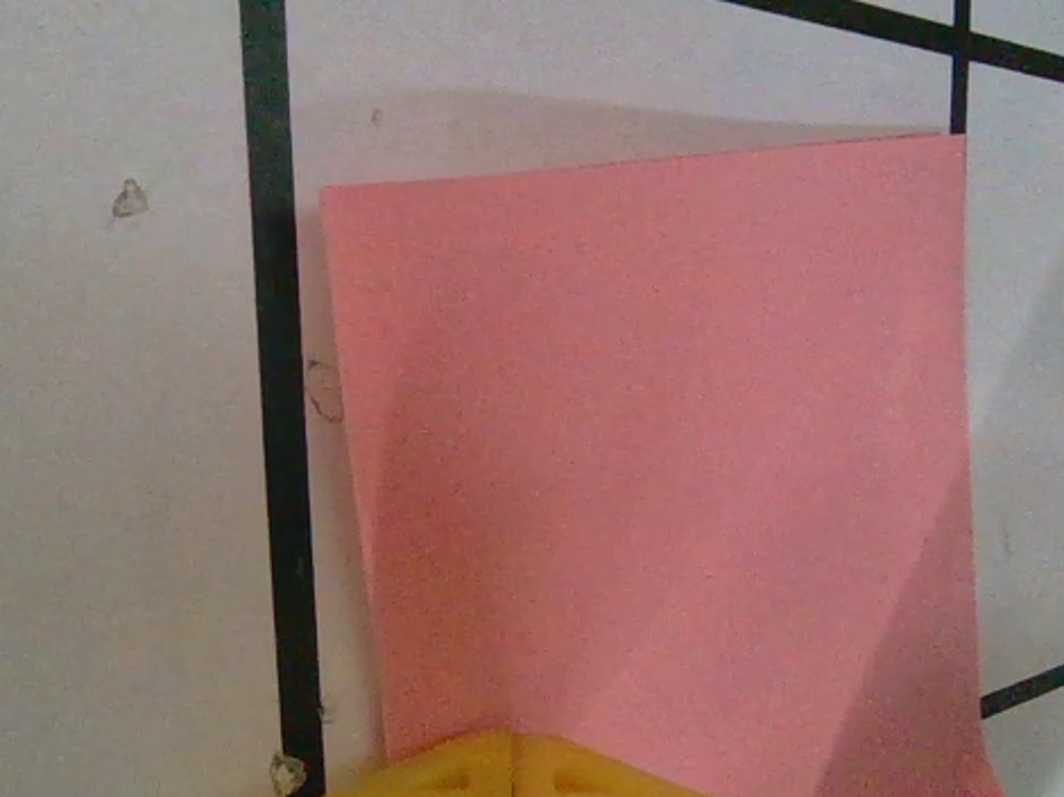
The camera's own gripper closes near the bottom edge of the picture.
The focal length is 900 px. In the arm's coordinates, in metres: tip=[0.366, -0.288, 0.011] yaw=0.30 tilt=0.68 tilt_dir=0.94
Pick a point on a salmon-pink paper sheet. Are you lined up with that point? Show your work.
Salmon-pink paper sheet: at (657, 395)
Where the gripper would land if lowered straight down: (501, 773)
Error right in the picture ≈ 0.020 m
Error up in the picture ≈ 0.040 m
Picture right, in the arm's axes = (cos(yaw), sin(yaw)) = (cos(0.30), sin(0.30)) = (0.955, 0.296)
Picture up, in the arm's axes = (-sin(yaw), cos(yaw)) = (-0.296, 0.955)
Move = error right * picture right + error up * picture up = 0.020 * (0.955, 0.296) + 0.040 * (-0.296, 0.955) = (0.007, 0.044) m
New position = tip + move = (0.366, -0.288) + (0.007, 0.044) = (0.373, -0.244) m
Distance to move = sqrt(0.007^2 + 0.044^2) = 0.045 m
Lined up (within 0.02 m)? 0.045 >= 0.02, so no
